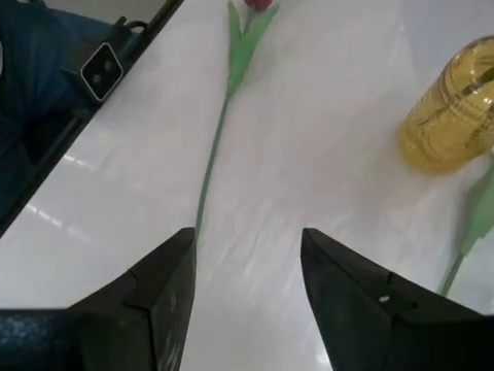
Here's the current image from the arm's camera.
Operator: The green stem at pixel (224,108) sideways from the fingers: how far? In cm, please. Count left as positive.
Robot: 0.4
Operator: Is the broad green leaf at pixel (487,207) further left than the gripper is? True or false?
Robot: False
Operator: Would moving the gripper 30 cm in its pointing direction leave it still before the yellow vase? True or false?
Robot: False
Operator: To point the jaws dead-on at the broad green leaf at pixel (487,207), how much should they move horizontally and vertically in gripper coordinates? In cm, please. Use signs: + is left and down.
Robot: -20.6, 5.3
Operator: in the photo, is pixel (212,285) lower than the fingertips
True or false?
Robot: True
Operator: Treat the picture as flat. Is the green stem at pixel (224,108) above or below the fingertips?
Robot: Above
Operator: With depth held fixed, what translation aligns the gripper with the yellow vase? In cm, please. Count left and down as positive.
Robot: -16.3, -3.3
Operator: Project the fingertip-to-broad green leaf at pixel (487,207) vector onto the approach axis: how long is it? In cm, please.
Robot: 14.7
